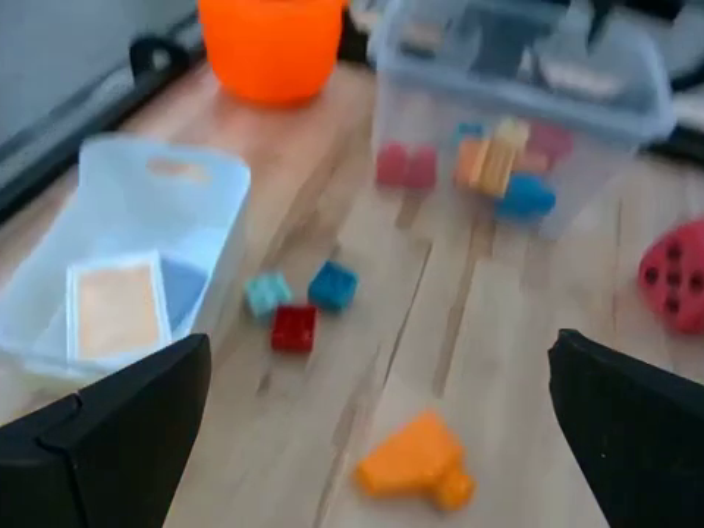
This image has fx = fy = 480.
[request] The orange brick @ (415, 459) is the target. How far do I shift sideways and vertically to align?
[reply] Right 1.6 in, down 6.3 in
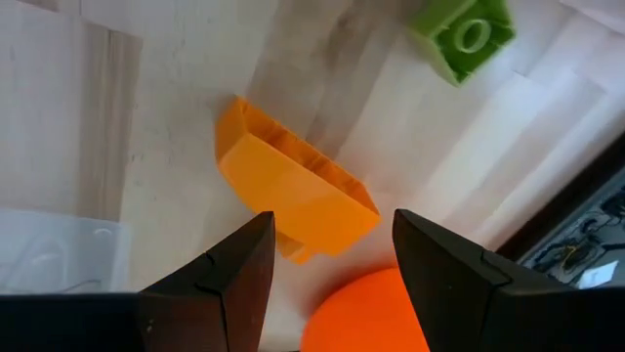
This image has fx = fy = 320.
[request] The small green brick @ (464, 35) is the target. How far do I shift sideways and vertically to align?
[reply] Right 2.1 in, up 2.5 in
